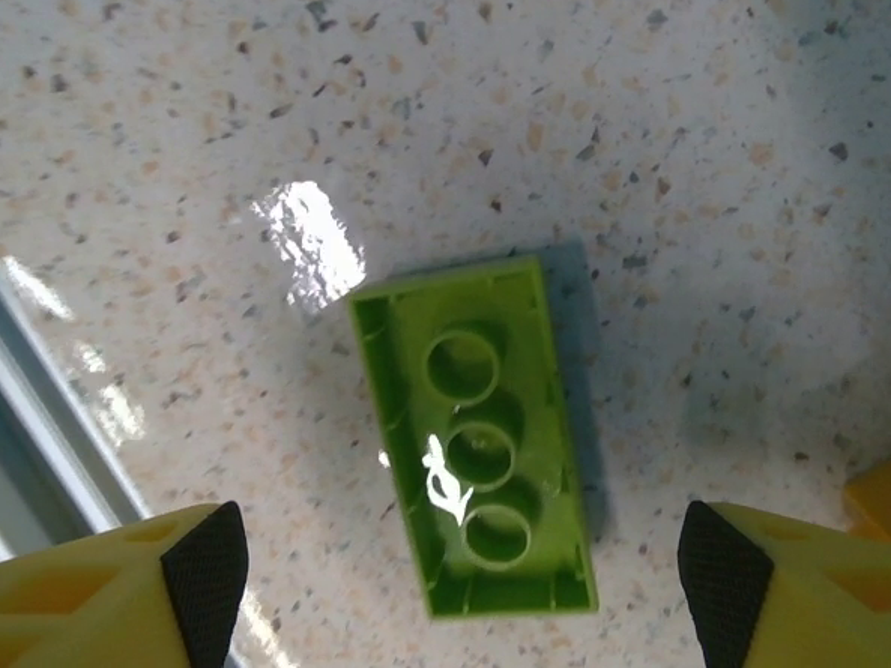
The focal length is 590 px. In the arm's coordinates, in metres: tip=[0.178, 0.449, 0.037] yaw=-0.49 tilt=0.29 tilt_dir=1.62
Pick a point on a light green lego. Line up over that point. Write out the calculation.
Light green lego: pixel (472, 457)
Where the gripper would land: (470, 498)
Error right in the image ≈ 0.000 m
Error up in the image ≈ 0.006 m
Image right, in the arm's axes = (cos(yaw), sin(yaw)) = (cos(-0.49), sin(-0.49)) = (0.882, -0.471)
Image up, in the arm's axes = (-sin(yaw), cos(yaw)) = (0.471, 0.882)
Move = error right × image right + error up × image up = 0.000 × (0.882, -0.471) + 0.006 × (0.471, 0.882) = (0.003, 0.005) m
New position = tip + move = (0.178, 0.449) + (0.003, 0.005) = (0.181, 0.454) m
Length of the move = √(0.003² + 0.005²) = 0.006 m
Lined up before moving (within 0.02 m)? 0.006 < 0.02, so yes
